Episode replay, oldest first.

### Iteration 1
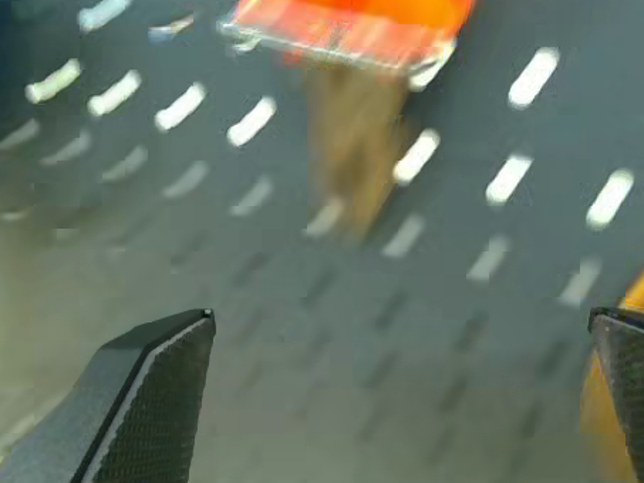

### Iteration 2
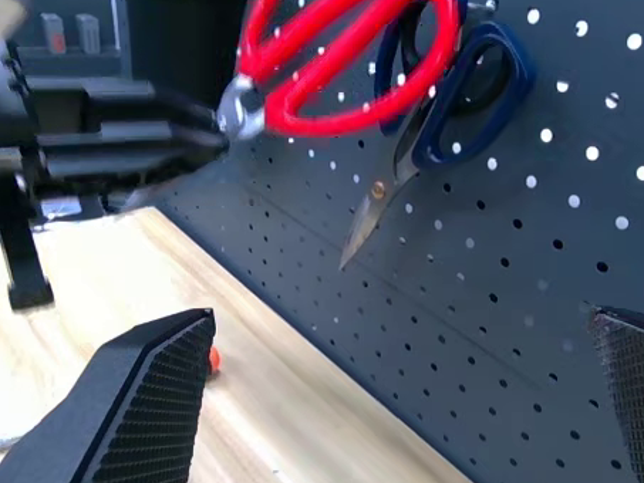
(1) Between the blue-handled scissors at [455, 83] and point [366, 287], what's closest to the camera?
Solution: blue-handled scissors at [455, 83]
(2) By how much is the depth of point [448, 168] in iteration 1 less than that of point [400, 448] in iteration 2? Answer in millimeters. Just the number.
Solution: 244
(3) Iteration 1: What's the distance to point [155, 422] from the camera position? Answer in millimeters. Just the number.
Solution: 75
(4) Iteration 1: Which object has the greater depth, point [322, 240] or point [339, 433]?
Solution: point [339, 433]
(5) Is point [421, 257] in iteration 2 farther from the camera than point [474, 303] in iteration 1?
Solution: yes
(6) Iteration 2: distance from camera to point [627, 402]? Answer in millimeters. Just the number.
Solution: 89
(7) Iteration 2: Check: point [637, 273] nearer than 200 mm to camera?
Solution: no
